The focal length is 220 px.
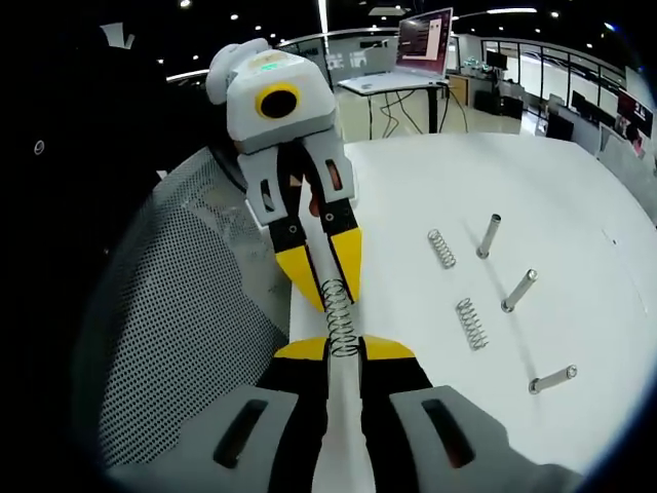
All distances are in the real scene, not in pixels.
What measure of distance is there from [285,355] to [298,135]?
0.140 meters

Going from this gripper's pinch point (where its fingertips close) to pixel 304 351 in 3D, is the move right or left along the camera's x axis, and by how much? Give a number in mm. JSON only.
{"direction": "left", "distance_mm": 19}

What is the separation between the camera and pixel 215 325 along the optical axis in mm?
168

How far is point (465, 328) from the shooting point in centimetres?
16.7

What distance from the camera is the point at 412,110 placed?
294.0cm

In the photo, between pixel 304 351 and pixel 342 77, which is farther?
pixel 342 77

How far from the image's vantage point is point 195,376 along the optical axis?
126 mm

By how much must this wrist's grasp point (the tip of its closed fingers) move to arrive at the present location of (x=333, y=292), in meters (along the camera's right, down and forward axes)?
(-0.007, -0.029, 0.017)

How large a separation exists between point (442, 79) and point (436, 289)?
0.549 m

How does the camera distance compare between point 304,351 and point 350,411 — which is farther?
point 350,411

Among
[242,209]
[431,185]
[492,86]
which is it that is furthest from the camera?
[492,86]

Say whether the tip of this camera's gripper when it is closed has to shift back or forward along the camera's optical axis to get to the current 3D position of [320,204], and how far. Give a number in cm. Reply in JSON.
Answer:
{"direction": "forward", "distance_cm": 2.6}

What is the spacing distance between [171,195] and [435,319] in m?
0.287

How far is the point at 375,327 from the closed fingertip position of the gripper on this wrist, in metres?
0.074

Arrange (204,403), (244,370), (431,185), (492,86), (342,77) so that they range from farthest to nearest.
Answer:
(342,77) → (492,86) → (431,185) → (244,370) → (204,403)

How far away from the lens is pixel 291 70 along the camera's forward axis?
0.091m

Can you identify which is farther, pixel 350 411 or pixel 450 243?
pixel 450 243

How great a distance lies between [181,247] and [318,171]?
0.483 ft

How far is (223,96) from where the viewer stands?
4.25 inches

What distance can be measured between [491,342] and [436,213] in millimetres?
190

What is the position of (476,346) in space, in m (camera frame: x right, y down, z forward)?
(0.126, 0.094, 0.151)

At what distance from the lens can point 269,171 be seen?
0.147m

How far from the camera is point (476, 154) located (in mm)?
392

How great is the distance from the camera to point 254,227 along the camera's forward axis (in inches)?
10.52

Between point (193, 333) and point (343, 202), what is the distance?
166mm

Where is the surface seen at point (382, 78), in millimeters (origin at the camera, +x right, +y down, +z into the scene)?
(140, -511, 529)

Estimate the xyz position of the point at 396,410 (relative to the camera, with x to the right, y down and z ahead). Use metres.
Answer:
(0.017, 0.048, 0.047)
